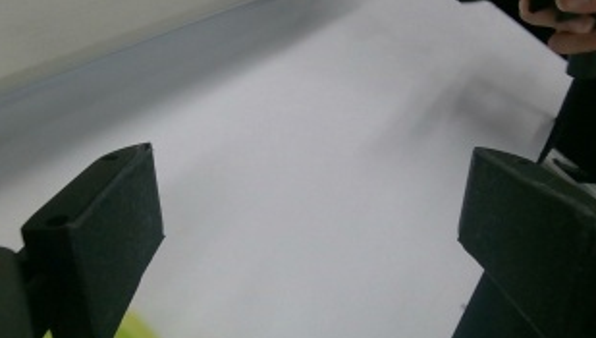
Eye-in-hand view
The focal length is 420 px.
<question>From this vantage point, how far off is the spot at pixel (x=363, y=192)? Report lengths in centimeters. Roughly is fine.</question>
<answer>28 cm</answer>
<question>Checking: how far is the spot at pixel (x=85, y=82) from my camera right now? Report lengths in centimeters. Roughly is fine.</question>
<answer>24 cm</answer>
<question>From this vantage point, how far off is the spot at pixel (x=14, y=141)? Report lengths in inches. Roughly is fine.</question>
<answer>8 in</answer>
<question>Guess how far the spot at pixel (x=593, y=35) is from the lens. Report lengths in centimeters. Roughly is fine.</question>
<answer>32 cm</answer>
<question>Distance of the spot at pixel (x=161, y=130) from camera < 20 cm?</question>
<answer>Nope</answer>
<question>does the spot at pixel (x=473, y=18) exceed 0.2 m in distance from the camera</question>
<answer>Yep</answer>
